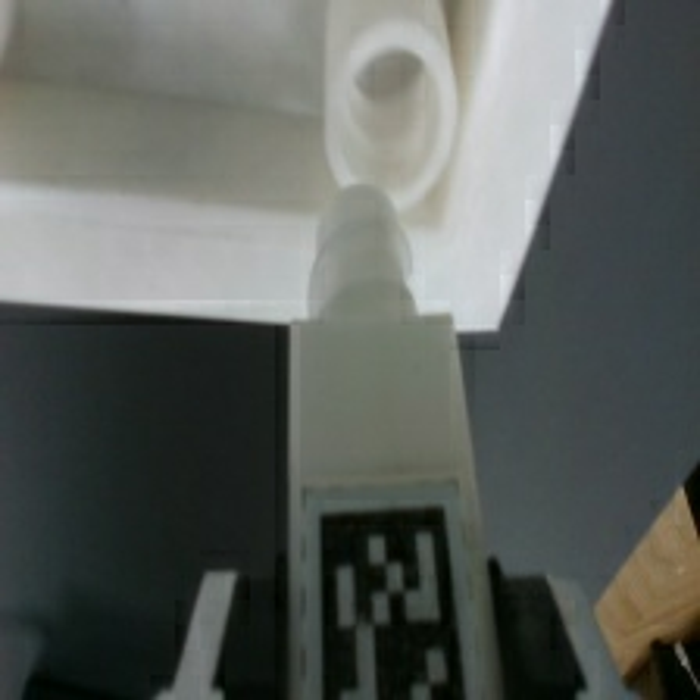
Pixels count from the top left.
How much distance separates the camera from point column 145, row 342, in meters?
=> Close to 0.201 meters.
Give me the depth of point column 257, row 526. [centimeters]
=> Somewhere near 27.4 centimeters.
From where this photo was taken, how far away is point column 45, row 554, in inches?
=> Close to 10.8 inches.
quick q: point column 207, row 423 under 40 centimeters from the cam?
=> yes
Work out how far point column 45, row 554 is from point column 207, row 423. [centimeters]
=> Looks like 12.2 centimeters.
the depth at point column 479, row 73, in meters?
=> Depth: 0.121 meters.
